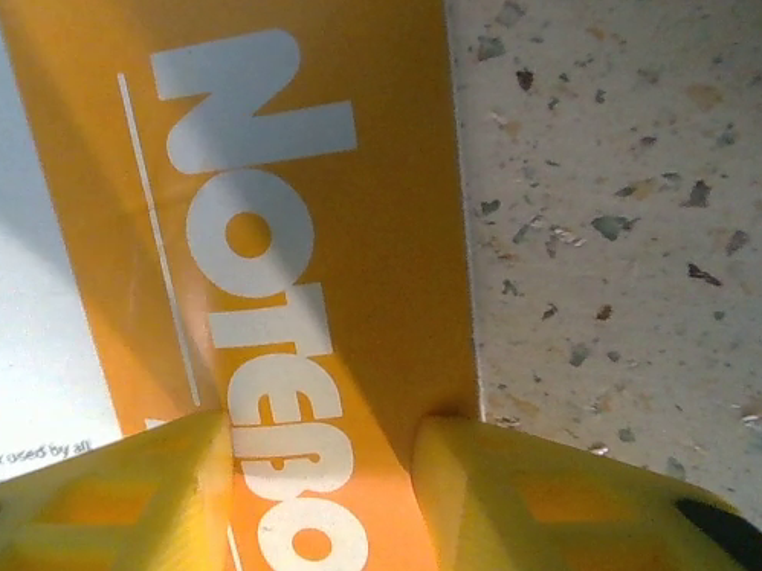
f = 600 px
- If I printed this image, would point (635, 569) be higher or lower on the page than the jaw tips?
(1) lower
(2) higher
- (1)
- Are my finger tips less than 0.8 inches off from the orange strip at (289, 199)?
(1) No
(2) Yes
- (1)
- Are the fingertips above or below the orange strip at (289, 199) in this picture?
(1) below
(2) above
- (1)
